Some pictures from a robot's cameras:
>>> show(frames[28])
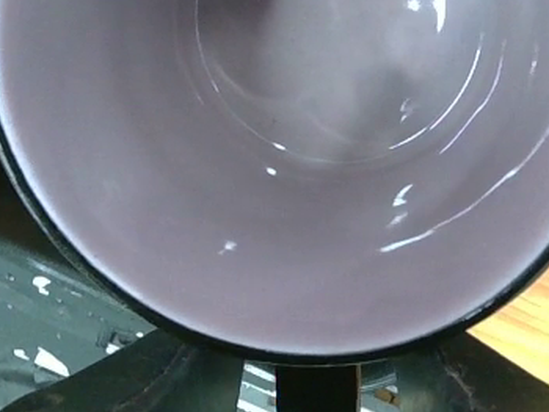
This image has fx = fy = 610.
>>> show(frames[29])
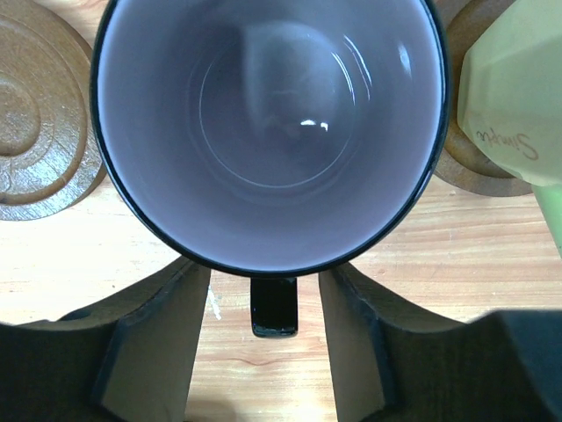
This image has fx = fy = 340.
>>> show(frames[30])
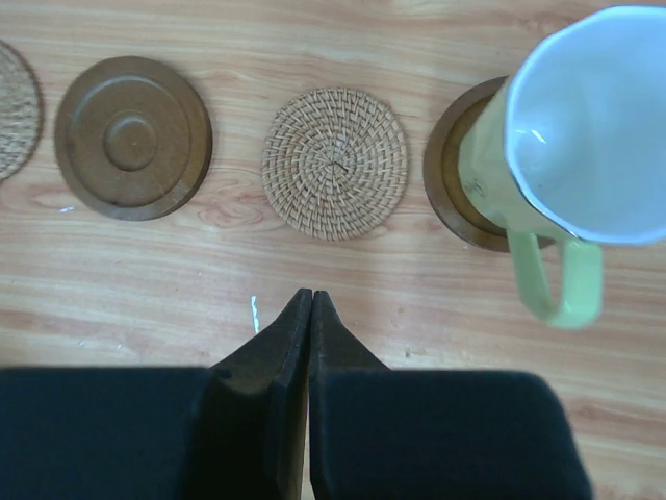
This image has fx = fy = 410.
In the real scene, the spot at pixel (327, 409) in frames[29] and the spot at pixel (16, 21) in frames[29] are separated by 274 mm, point to point.
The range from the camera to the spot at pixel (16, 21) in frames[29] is 153 mm.
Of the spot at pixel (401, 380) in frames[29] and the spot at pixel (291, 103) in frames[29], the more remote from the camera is the spot at pixel (291, 103) in frames[29].
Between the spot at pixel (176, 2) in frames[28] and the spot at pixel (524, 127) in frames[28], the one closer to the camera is the spot at pixel (524, 127) in frames[28].
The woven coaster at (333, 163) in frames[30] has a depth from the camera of 264 mm.
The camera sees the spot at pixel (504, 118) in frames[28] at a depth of 101 mm.
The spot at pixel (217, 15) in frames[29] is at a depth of 109 mm.
